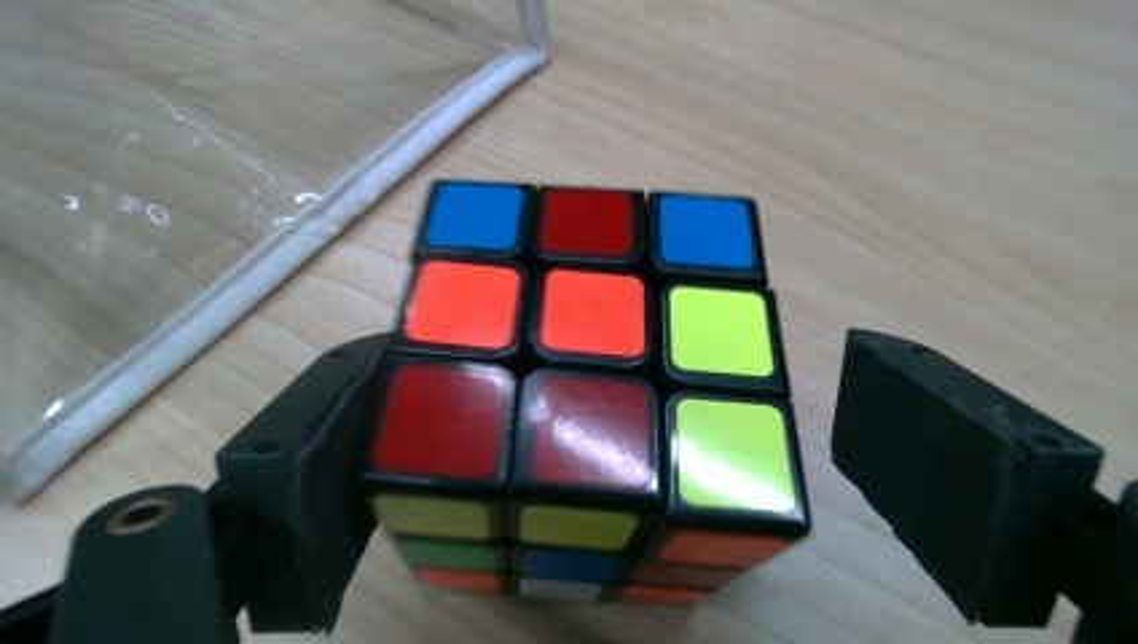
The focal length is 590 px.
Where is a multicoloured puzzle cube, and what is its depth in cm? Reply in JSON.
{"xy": [586, 468], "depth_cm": 6.5}
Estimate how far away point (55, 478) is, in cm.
12.4
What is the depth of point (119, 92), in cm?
19.8
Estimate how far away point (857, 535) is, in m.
0.125
